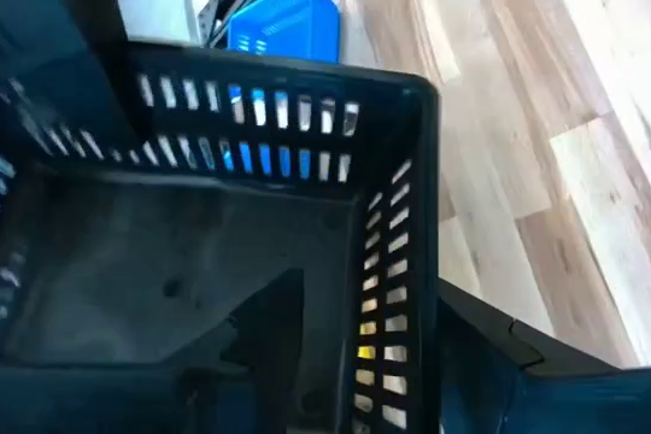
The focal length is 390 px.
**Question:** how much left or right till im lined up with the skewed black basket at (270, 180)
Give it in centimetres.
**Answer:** 3.6 centimetres to the left.

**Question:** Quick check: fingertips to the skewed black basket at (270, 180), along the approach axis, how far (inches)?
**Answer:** 3.0 inches.

